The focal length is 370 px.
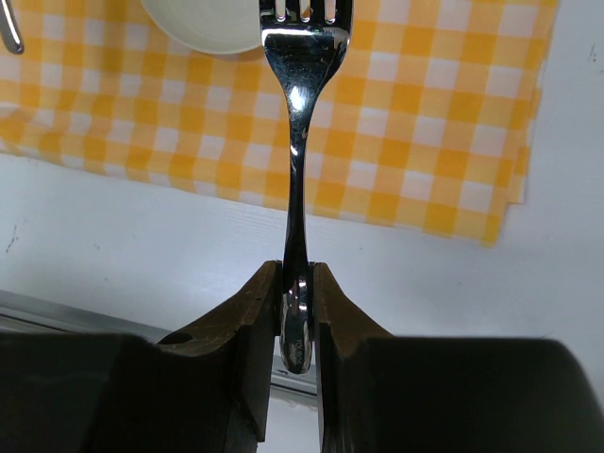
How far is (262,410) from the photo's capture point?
0.097m

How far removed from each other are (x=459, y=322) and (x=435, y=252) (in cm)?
7.4

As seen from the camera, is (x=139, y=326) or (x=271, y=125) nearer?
(x=271, y=125)

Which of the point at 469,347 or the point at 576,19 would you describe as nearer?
the point at 469,347

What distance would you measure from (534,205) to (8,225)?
1.938 feet

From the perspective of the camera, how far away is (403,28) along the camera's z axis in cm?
32.8

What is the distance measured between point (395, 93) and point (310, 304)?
0.870ft

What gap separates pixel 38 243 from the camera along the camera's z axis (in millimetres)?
450

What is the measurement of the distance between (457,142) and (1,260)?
1.818 ft

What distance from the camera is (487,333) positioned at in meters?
0.358

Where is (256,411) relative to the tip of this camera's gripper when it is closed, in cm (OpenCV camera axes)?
(-0.6, 2.4, -6.5)

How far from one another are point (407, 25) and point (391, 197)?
15.3 cm

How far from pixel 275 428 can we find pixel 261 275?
1.174 ft

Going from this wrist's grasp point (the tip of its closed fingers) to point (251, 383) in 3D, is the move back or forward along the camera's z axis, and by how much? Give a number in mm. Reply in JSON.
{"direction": "back", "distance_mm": 72}

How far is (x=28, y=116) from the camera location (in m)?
0.414

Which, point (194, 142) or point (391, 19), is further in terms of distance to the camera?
point (194, 142)

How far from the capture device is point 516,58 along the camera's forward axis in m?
0.313

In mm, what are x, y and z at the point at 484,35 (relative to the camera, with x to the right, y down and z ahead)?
(150, -162, 316)

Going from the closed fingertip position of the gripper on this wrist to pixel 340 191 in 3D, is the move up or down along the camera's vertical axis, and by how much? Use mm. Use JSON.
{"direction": "up", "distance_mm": 50}

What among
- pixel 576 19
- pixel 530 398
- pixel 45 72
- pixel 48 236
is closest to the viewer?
pixel 530 398

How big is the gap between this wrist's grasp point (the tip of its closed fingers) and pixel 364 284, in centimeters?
23.8

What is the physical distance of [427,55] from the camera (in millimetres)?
327

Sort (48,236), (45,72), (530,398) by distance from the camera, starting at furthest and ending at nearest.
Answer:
(48,236) → (45,72) → (530,398)

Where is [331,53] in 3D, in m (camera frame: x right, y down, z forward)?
(0.006, -0.051, 0.110)

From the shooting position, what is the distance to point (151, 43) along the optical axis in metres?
0.379

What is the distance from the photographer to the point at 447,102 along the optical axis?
0.329 m

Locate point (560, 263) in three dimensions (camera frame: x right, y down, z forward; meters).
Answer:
(0.228, 0.037, 0.335)
